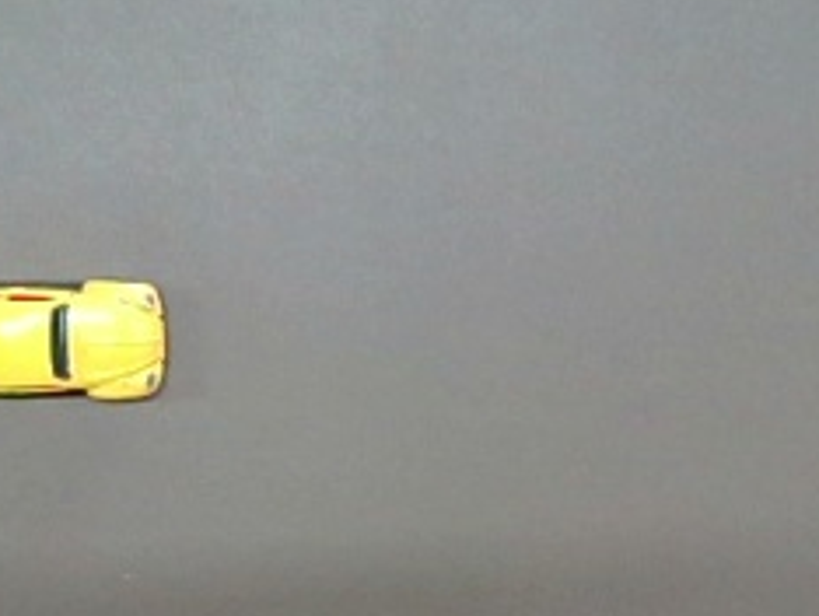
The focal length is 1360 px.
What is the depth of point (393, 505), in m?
0.575
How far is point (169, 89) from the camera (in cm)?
54.5
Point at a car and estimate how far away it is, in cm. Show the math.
Pixel: (29, 337)
Opposite edges: (28, 288), (28, 397)
Size in pixels = 397 - 288 = 109 px
Physical size ~ 4.3 cm
Depth = focal length * physical size / size in pixels = 1360 * 4.3 / 109 = 53.7 cm
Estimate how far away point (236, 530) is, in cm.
57.6
